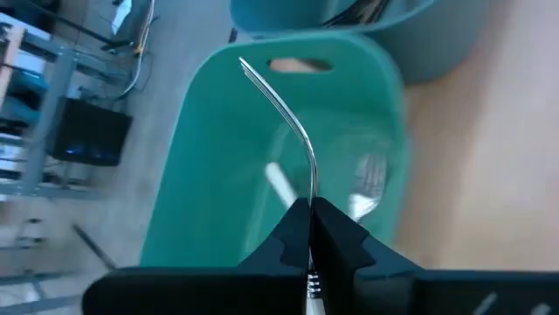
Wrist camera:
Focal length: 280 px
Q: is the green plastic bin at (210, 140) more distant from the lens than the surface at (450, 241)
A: Yep
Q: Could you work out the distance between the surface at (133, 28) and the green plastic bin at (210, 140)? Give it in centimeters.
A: 289.5 cm
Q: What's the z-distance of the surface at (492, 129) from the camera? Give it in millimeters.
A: 213 mm
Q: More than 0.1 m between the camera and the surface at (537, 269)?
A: Yep
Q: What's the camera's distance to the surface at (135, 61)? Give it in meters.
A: 2.511 m
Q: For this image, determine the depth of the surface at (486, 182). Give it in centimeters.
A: 20.9 cm
